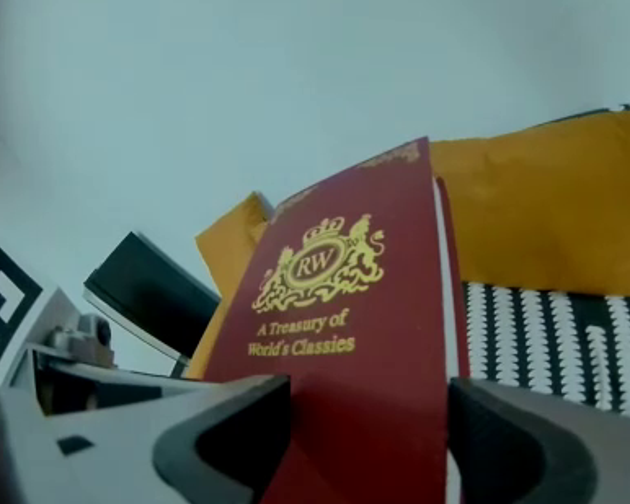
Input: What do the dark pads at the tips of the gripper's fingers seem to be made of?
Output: black rubber or plastic
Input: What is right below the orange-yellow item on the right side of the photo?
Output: a black and white patterned surface
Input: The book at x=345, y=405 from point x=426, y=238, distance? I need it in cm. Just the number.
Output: 7.7
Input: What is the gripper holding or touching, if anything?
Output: a dark red book
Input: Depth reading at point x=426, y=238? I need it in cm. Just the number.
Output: 10.0
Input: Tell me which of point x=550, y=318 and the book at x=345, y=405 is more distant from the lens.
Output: point x=550, y=318
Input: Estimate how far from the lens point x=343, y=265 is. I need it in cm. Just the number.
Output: 11.8
